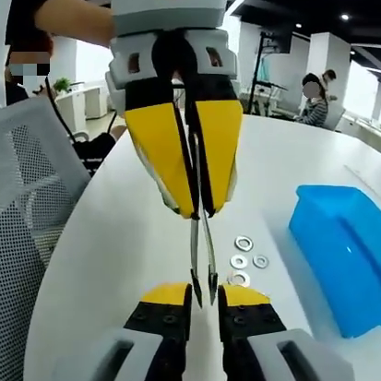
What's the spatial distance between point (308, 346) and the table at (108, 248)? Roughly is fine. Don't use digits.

eighteen centimetres

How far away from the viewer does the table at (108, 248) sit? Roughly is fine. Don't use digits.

seventeen centimetres

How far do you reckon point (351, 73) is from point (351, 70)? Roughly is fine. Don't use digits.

eight centimetres

